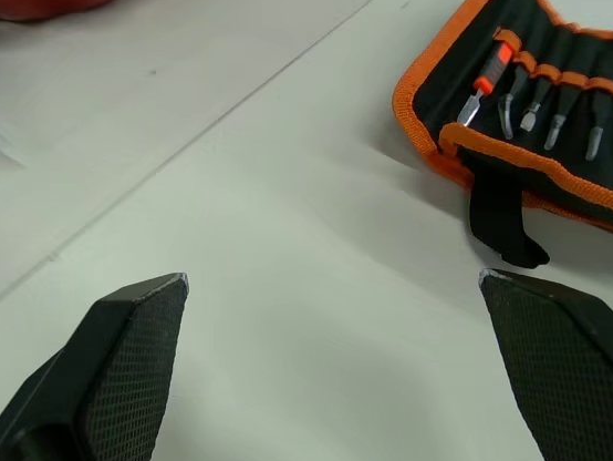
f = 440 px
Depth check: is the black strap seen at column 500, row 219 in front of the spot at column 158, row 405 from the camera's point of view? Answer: no
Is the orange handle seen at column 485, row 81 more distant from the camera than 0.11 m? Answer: yes
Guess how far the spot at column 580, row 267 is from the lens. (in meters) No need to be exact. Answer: 0.17
